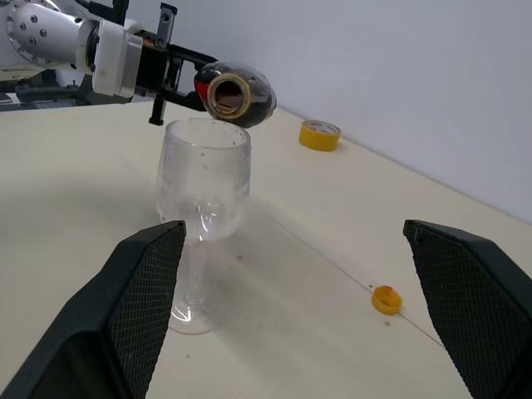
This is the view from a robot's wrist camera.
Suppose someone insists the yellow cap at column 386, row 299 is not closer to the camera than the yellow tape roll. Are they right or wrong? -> wrong
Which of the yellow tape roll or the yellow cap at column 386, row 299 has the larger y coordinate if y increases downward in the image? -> the yellow cap
